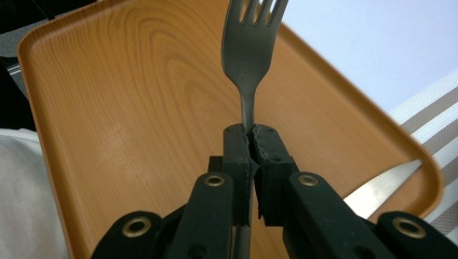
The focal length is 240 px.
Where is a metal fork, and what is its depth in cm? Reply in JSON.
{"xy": [250, 31], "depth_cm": 9.9}
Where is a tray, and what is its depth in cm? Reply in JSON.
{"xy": [134, 95], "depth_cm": 23.8}
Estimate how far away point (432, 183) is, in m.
0.174
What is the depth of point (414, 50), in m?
0.249
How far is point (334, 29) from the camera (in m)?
0.269
